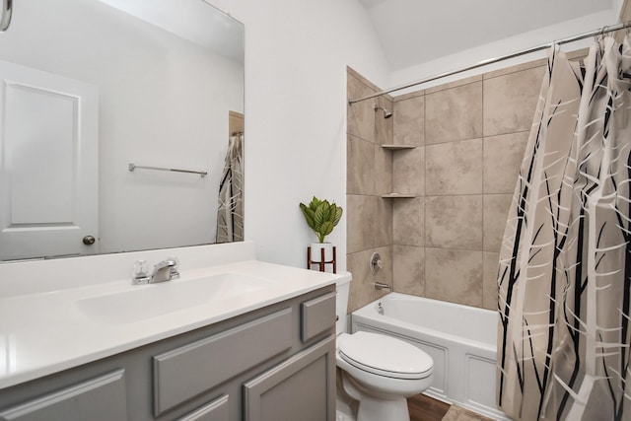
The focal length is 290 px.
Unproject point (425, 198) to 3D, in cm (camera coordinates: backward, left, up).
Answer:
(-240, -90, 10)

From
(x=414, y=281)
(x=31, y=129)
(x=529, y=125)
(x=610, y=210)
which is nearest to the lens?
(x=31, y=129)

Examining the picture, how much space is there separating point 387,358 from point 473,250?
124 centimetres

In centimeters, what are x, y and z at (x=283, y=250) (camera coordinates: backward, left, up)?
(-157, 17, -22)

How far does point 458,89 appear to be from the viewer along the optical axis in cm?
224

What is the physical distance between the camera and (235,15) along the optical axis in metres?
1.34

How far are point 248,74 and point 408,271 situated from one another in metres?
1.93

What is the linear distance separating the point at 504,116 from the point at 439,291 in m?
1.38

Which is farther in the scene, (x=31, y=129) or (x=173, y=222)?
(x=173, y=222)

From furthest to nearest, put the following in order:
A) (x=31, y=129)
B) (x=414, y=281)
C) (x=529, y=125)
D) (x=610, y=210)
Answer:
1. (x=414, y=281)
2. (x=529, y=125)
3. (x=610, y=210)
4. (x=31, y=129)

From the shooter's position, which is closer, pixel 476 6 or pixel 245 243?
pixel 245 243

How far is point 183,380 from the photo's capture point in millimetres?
614

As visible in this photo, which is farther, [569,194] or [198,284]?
[569,194]

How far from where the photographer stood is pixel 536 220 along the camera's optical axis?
1.39m

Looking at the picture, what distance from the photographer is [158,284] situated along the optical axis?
954 mm

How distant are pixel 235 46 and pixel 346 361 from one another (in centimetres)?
158

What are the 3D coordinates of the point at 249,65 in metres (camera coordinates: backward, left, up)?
(-1.41, 0.32, 0.70)

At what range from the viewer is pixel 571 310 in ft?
4.02

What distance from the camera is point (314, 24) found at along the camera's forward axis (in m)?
1.77

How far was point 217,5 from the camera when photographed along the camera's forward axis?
50.3 inches

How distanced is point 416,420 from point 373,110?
2.06 metres

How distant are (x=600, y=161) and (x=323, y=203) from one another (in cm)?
121

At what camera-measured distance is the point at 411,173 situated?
247 cm
